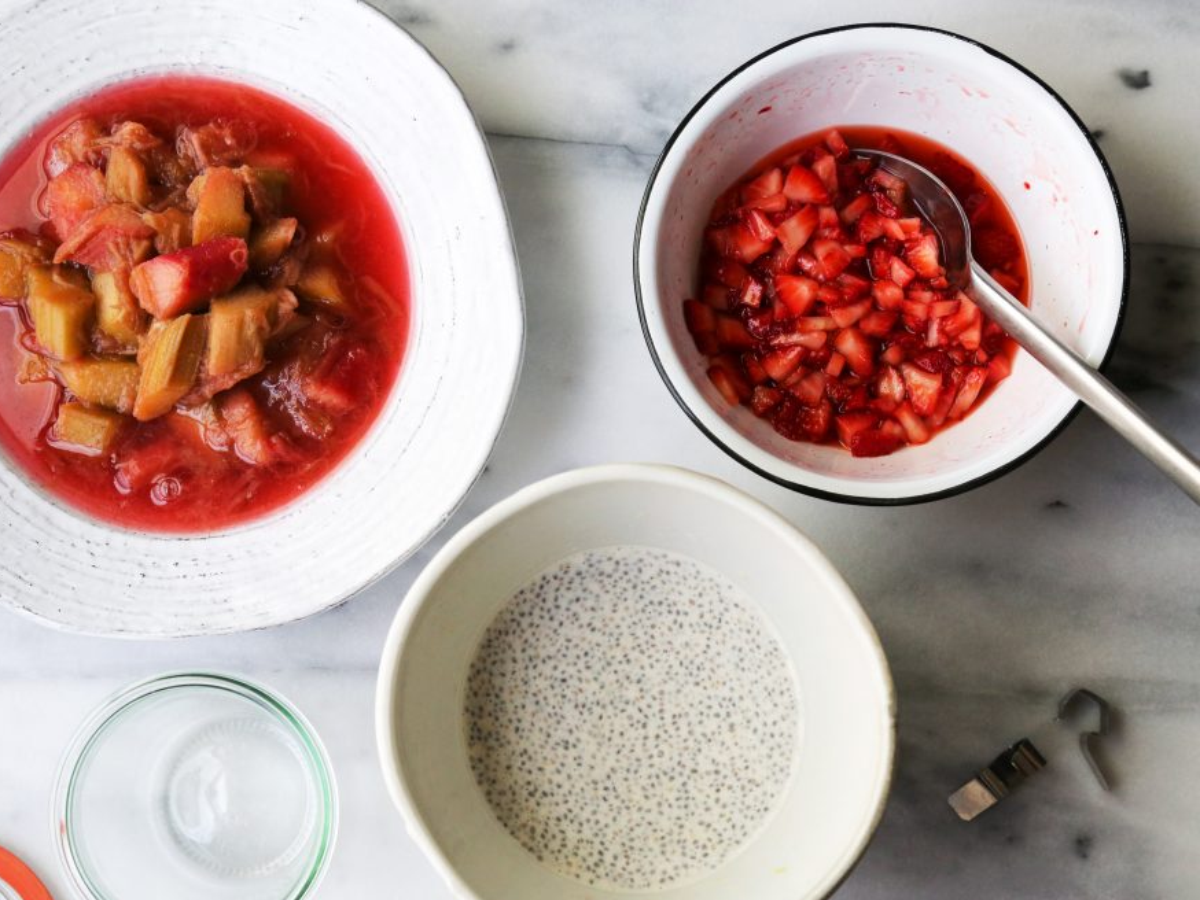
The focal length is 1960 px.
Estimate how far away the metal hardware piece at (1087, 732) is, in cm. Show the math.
Edge pixels: (1058, 705), (1111, 789)
Real span ≈ 3.4 cm
Span in the image = √((1111 − 1058)² + (789 − 705)²) = 99 px
Depth = focal length × real span ÷ span in the image = 1960 × 3.4 ÷ 99 = 67.3 cm
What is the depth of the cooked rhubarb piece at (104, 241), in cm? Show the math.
Edge pixels: (63, 241), (153, 240)
Real span ≈ 3.0 cm
Span in the image = √((153 − 63)² + (241 − 240)²) = 90 px
Depth = focal length × real span ÷ span in the image = 1960 × 3.0 ÷ 90 = 65.3 cm
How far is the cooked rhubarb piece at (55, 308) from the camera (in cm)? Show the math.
Edge pixels: (58, 268), (58, 361)
Real span ≈ 3.1 cm
Span in the image = 361 − 268 = 93 px
Depth = focal length × real span ÷ span in the image = 1960 × 3.1 ÷ 93 = 65.3 cm
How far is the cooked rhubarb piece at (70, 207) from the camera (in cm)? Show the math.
Edge pixels: (47, 220), (100, 169)
Real span ≈ 2.4 cm
Span in the image = √((100 − 47)² + (220 − 169)²) = 74 px
Depth = focal length × real span ÷ span in the image = 1960 × 2.4 ÷ 74 = 63.6 cm
